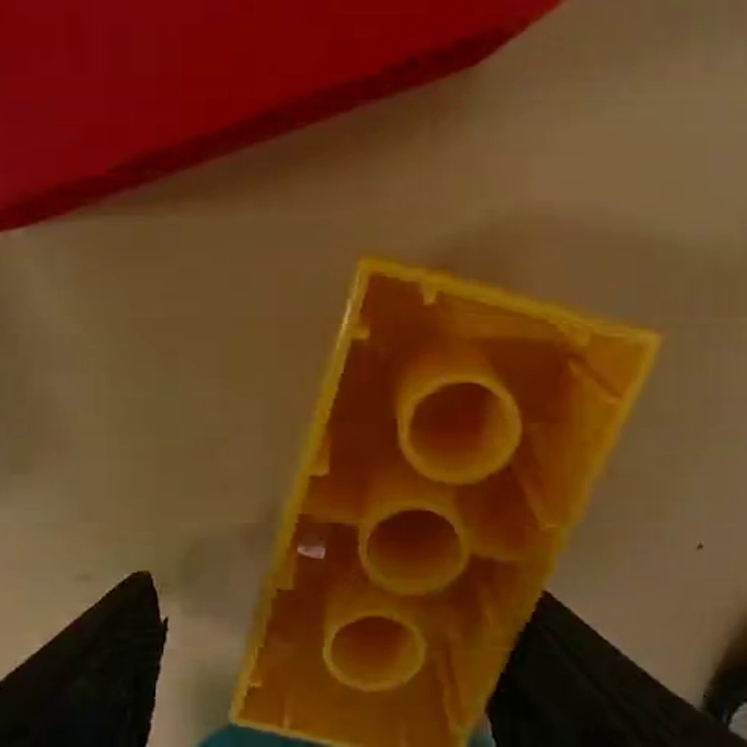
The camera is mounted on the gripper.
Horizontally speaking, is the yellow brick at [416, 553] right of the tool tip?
Yes
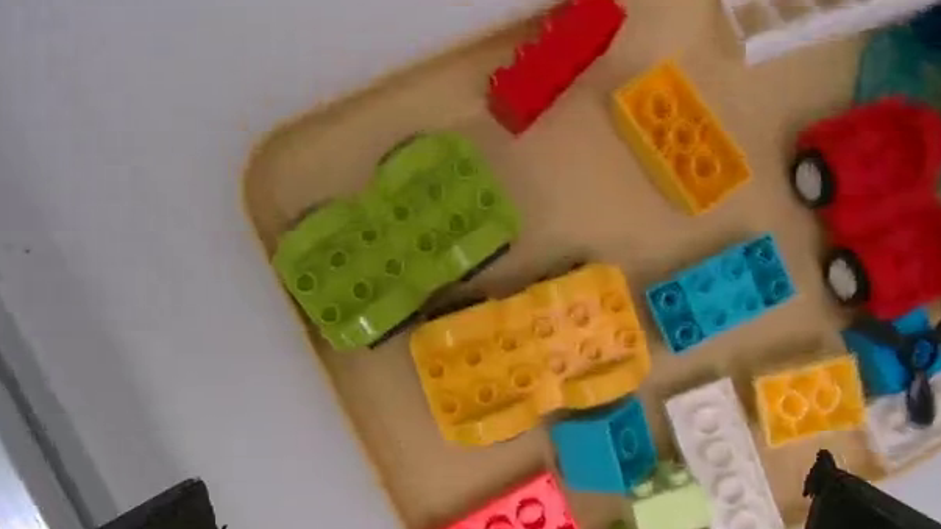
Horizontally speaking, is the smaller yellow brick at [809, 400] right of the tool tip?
Yes
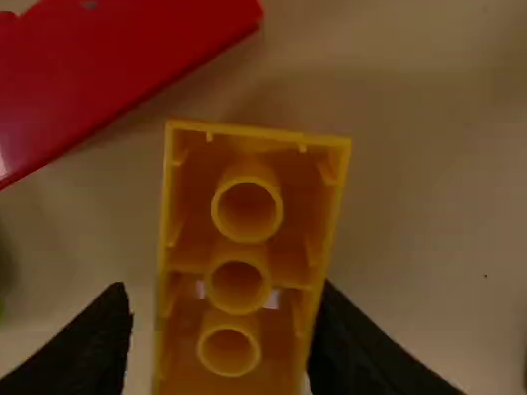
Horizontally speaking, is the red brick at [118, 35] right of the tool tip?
No
